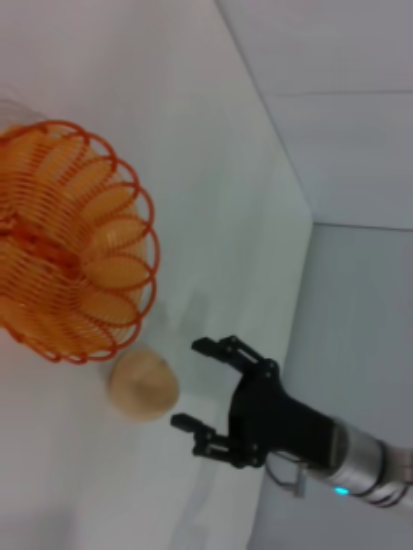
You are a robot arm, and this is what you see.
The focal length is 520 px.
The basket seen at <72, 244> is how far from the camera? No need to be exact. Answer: 0.38 m
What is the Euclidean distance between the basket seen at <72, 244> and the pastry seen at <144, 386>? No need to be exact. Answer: 0.14 m
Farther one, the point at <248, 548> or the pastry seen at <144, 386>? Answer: the point at <248, 548>
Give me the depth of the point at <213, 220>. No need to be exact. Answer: 0.60 m
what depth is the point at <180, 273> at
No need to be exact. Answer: 0.54 m
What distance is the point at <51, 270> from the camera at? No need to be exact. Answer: 0.37 m
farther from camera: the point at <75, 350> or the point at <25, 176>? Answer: the point at <75, 350>
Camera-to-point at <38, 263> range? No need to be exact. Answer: 0.35 m
